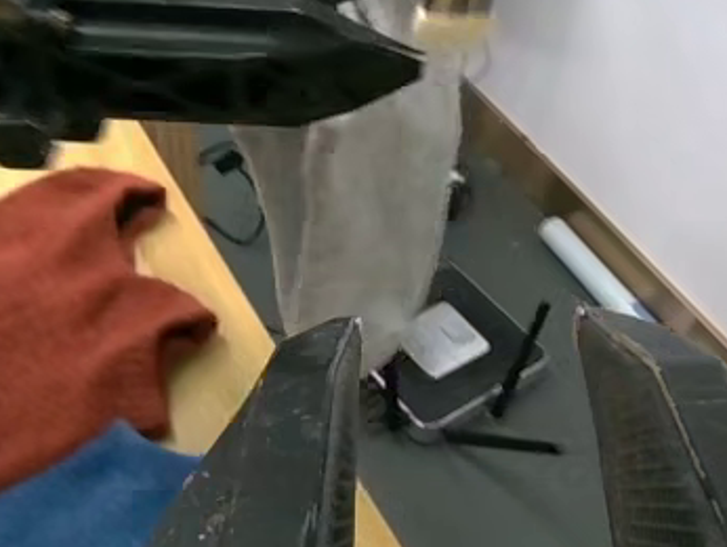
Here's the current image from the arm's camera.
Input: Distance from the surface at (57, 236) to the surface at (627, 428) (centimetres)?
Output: 35.4 cm
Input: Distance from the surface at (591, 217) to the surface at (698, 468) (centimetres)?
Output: 127.9 cm
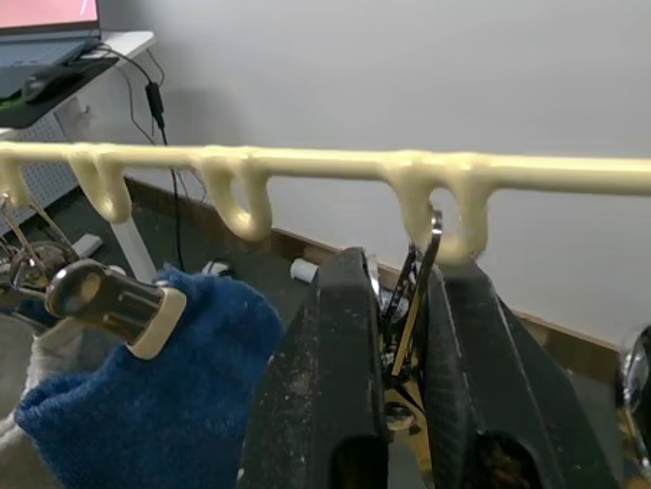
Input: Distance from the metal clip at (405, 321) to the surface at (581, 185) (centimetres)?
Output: 3.3 cm
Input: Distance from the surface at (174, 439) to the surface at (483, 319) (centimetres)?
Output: 9.1 cm
